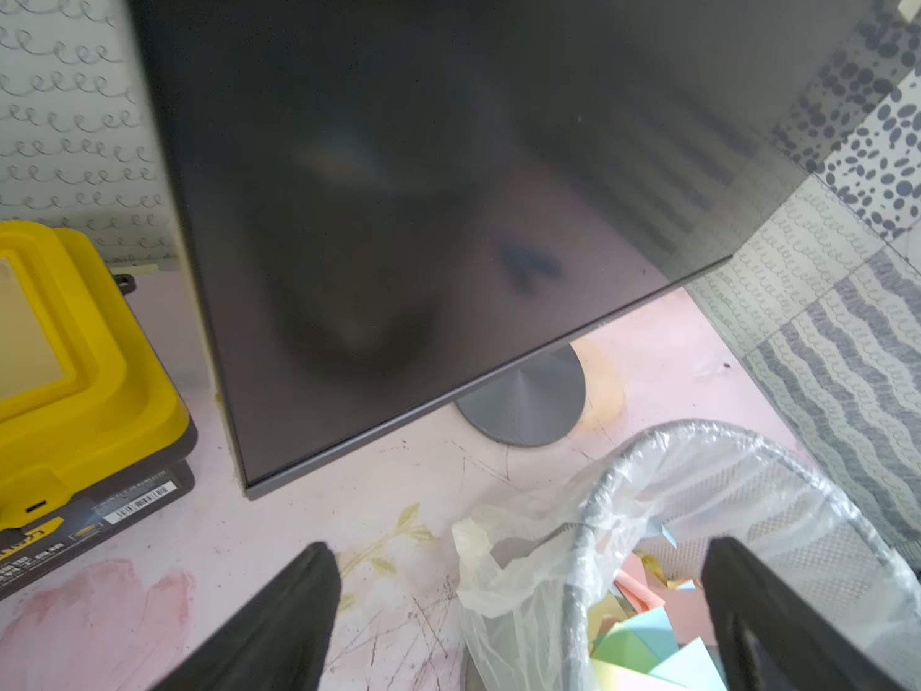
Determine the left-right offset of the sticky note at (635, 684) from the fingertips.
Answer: 6.2 centimeters right.
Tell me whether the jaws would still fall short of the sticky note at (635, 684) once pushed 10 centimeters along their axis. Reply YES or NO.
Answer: NO.
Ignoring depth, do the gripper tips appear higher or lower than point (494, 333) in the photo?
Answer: Lower.
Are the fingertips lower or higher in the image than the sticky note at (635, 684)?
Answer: Higher.
